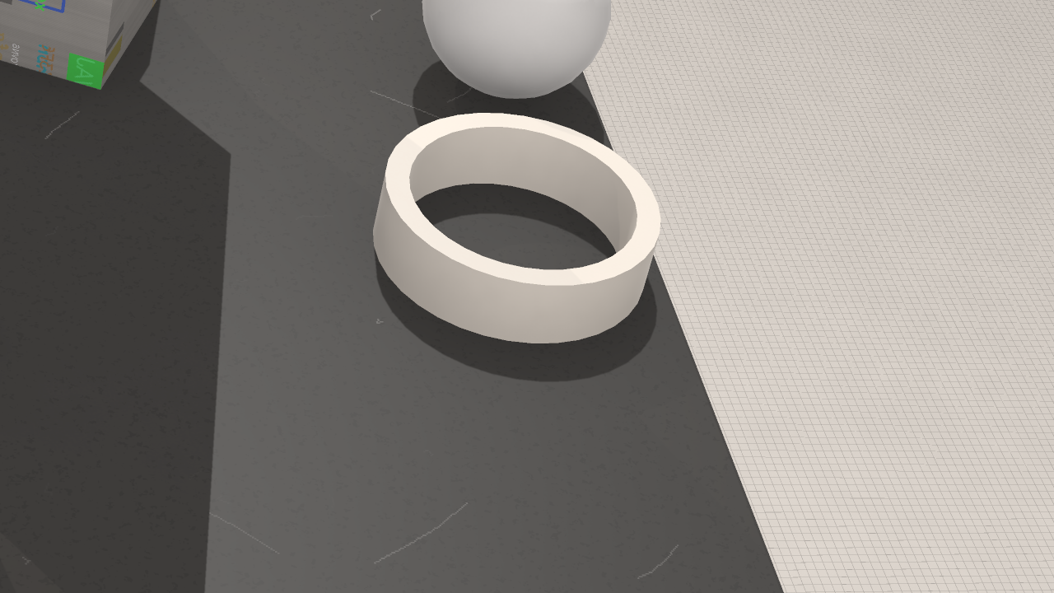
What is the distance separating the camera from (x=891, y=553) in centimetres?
224.6

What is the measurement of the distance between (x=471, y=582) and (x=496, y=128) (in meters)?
0.196

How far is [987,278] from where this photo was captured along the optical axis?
2.569 meters

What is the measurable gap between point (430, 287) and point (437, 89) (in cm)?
12.6

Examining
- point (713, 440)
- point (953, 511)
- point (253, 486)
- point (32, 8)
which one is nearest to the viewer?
point (253, 486)

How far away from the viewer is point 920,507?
7.539 ft

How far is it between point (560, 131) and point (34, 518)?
249mm

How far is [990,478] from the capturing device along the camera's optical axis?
2.345m

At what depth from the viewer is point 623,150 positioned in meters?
2.611

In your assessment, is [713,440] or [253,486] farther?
[713,440]

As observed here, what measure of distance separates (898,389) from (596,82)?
469 mm

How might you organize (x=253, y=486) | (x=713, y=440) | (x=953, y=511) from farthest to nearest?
(x=953, y=511), (x=713, y=440), (x=253, y=486)

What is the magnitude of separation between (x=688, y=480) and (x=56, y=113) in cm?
25.2

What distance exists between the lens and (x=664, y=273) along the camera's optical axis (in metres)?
2.476

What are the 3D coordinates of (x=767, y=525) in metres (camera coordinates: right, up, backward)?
(0.191, -0.183, -2.242)

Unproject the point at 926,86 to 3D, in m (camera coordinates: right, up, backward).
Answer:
(0.399, 0.209, -2.806)

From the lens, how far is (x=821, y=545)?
2.237 metres

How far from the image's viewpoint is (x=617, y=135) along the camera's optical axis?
2.628 m

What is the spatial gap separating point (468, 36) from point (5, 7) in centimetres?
15.7

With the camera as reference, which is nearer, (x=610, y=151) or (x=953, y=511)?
(x=610, y=151)

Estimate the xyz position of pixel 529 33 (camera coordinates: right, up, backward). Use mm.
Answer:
(1, 90, -960)

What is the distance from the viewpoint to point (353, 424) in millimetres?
850

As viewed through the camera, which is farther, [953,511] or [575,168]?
[953,511]
